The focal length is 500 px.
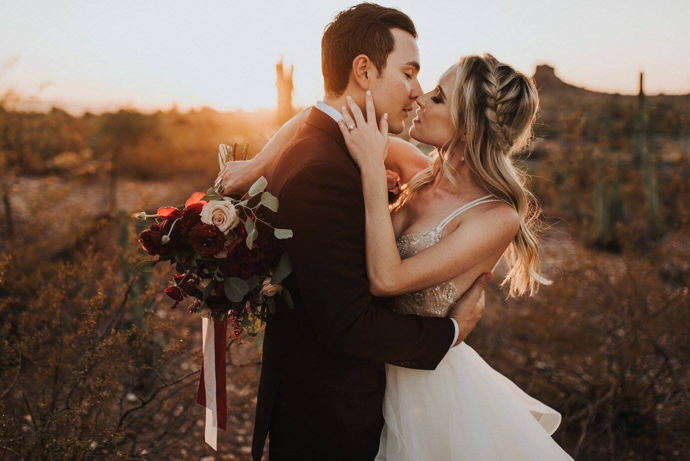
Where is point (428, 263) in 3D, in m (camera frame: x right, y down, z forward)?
(0.38, 0.15, 2.25)

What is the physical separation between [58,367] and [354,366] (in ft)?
6.87

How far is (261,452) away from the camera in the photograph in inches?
90.6

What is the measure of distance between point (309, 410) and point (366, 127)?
126cm

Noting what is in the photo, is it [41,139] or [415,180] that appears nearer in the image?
[415,180]

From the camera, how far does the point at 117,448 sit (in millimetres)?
2768

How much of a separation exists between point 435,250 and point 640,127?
27.4 feet

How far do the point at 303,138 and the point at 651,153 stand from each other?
10060 millimetres

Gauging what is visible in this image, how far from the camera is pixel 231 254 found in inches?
76.4

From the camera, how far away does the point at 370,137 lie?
2164mm

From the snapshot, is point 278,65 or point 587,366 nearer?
point 587,366

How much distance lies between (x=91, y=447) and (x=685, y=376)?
511cm

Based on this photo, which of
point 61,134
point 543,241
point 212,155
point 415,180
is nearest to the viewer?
point 415,180

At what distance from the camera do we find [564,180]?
1086 centimetres

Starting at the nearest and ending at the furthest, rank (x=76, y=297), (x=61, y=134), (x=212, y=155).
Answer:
(x=76, y=297), (x=61, y=134), (x=212, y=155)

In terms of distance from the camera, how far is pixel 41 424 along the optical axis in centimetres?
274

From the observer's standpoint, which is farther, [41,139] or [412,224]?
[41,139]

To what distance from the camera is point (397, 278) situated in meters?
2.11

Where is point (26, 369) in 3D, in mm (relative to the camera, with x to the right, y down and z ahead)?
(-2264, 992, 3523)

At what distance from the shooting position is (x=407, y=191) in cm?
296

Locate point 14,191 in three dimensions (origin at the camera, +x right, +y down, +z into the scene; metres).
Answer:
(-4.31, -0.50, 6.45)

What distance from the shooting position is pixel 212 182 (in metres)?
14.3

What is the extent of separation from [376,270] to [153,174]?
60.6 ft
